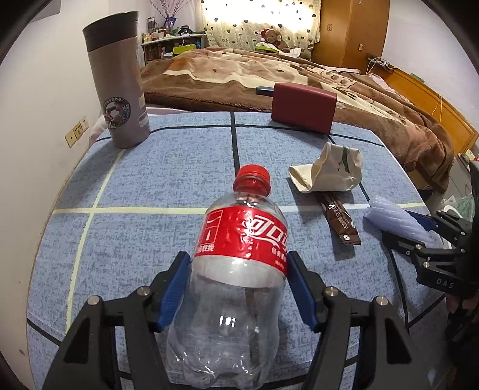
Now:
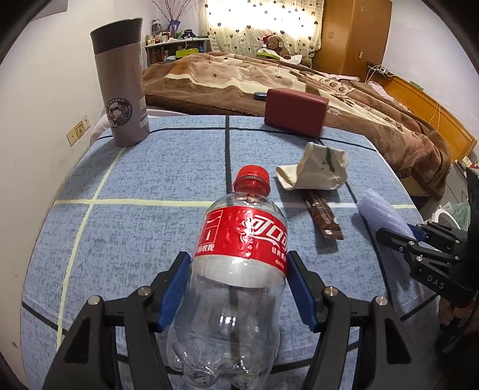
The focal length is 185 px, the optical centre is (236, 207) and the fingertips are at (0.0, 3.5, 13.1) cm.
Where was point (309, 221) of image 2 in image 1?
[325, 225]
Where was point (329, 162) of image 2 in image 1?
[345, 162]
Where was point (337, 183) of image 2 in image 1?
[352, 183]
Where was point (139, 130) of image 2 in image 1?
[138, 130]
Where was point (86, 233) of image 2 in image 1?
[88, 246]
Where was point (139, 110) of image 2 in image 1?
[139, 109]
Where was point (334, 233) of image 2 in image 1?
[352, 238]
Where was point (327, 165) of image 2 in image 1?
[343, 165]
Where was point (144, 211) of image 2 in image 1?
[149, 221]
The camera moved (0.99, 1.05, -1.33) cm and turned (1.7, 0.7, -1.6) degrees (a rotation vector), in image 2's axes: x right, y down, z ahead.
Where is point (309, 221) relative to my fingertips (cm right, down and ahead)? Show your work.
Match in image 1: (325, 225)
Lens distortion: too large to triangulate
Depth ≈ 17.9 cm
Right of the camera ≈ 7.4 cm
Down from the camera ≈ 1.4 cm
From the fingertips = (right, down, depth) − fingertips = (7.4, 1.4, 17.9) − (0.0, 3.5, 13.1) = (7.4, -2.1, 4.8) cm
Between the fingers? no
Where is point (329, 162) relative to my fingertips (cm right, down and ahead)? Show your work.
Match in image 1: (345, 162)
Lens distortion: too large to triangulate
Depth ≈ 17.8 cm
Right of the camera ≈ 10.1 cm
Down from the camera ≈ -4.9 cm
From the fingertips = (right, down, depth) − fingertips = (10.1, -4.9, 17.8) − (0.0, 3.5, 13.1) = (10.1, -8.4, 4.7) cm
Between the fingers? no
